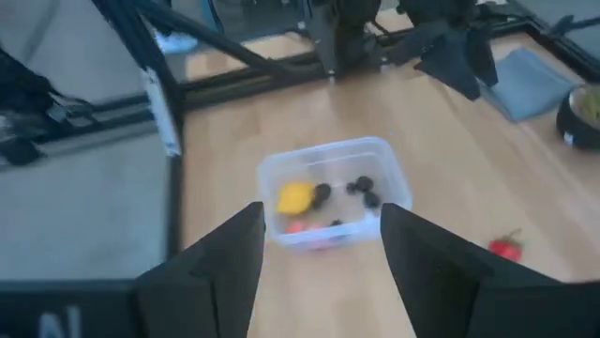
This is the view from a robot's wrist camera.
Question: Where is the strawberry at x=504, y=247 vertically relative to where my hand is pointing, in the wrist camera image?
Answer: 6.3 inches down

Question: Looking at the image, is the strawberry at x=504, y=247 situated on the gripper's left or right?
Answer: right

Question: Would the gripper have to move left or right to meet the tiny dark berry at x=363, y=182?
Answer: right

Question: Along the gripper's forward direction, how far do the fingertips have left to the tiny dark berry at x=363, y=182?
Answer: 12.7 inches

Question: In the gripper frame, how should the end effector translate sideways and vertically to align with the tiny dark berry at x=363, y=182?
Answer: 3.3 inches right; 4.8 inches down

